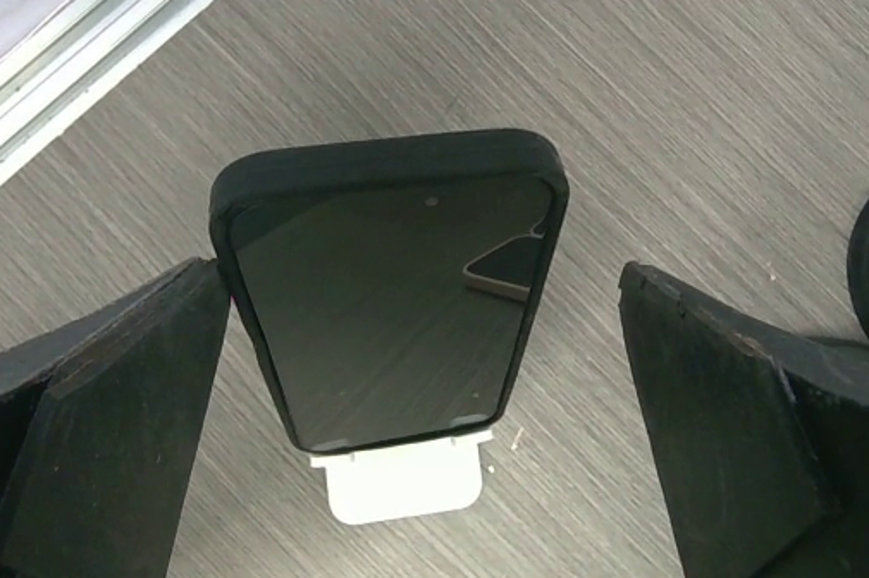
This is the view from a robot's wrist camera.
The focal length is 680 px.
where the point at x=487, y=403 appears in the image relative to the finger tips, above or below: below
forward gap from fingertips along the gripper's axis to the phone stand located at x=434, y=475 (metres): 0.012
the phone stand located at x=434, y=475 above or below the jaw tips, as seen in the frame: below
